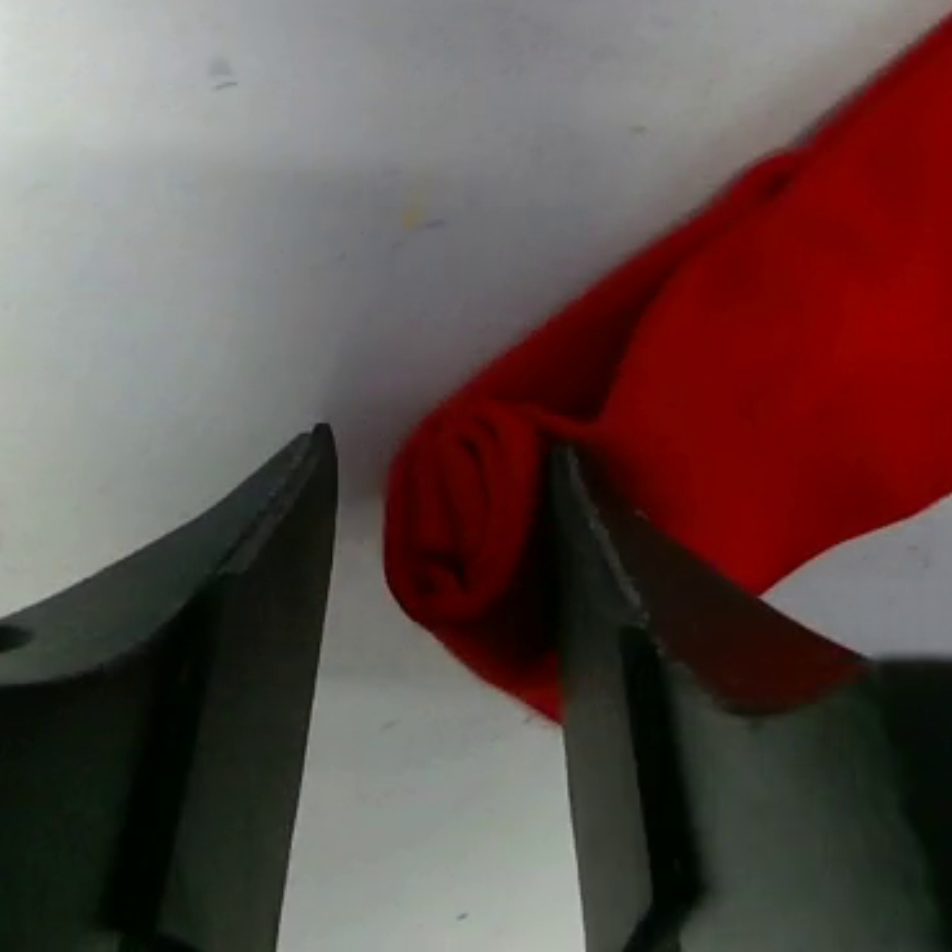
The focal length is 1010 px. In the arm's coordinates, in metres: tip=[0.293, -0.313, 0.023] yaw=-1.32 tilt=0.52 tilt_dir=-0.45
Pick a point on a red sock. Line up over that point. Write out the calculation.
Red sock: at (837, 347)
Going straight down, the gripper lands at: (441, 459)
Error right in the picture ≈ 0.065 m
Error up in the picture ≈ 0.009 m
Picture right, in the arm's axes = (cos(yaw), sin(yaw)) = (cos(-1.32), sin(-1.32)) = (0.248, -0.969)
Picture up, in the arm's axes = (-sin(yaw), cos(yaw)) = (0.969, 0.248)
Move = error right × picture right + error up × picture up = 0.065 × (0.248, -0.969) + 0.009 × (0.969, 0.248) = (0.025, -0.061) m
Target = tip + move = (0.293, -0.313) + (0.025, -0.061) = (0.318, -0.374) m
Length of the move = √(0.025² + (-0.061)²) = 0.066 m
Lined up to begin with (within 0.02 m)? 0.066 ≥ 0.02, so no
